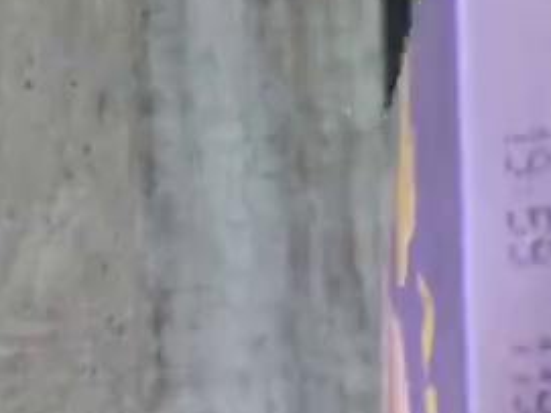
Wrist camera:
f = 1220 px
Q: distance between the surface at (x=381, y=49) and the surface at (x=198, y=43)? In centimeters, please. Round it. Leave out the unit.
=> 6
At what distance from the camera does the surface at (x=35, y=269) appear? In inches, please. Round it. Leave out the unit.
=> 16
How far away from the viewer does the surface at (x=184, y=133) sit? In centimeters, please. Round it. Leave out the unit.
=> 41
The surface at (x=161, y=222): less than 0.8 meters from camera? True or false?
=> true
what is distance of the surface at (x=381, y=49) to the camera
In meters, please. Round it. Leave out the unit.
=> 0.41
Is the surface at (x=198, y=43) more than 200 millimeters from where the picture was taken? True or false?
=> true
